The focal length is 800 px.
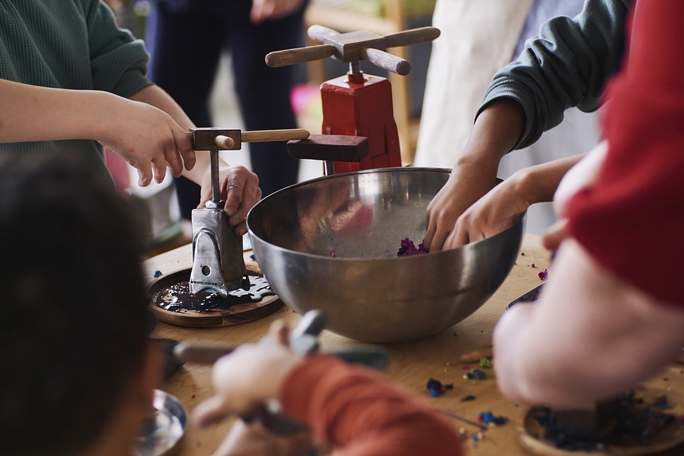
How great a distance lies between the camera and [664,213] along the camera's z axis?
0.51m

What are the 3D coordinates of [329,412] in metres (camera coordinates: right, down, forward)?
(-0.01, 0.13, 0.57)

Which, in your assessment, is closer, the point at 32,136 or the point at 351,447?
the point at 351,447

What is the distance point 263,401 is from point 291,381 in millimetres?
37

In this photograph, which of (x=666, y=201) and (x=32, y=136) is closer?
(x=666, y=201)

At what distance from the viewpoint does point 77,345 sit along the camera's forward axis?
1.71 feet

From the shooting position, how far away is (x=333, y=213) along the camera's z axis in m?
1.16

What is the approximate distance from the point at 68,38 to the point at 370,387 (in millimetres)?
1042

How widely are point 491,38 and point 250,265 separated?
4.10 ft

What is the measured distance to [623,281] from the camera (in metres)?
0.52

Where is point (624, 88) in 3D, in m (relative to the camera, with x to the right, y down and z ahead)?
(0.19, -0.09, 0.53)

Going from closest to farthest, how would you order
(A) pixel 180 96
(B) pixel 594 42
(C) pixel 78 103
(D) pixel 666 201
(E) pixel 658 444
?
(D) pixel 666 201, (E) pixel 658 444, (C) pixel 78 103, (B) pixel 594 42, (A) pixel 180 96

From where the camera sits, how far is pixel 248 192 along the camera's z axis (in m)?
1.19

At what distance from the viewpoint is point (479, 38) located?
223 centimetres

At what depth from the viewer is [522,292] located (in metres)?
1.11

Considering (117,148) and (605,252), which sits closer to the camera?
(605,252)

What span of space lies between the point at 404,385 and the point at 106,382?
43 cm

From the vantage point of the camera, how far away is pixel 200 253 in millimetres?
1116

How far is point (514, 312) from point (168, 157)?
63cm

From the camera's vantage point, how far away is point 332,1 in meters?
3.63

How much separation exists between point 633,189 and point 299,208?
2.22 feet

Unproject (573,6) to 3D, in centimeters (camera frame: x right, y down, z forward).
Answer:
(58, -56, 201)

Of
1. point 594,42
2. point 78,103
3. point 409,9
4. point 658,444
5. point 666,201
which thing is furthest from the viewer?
point 409,9
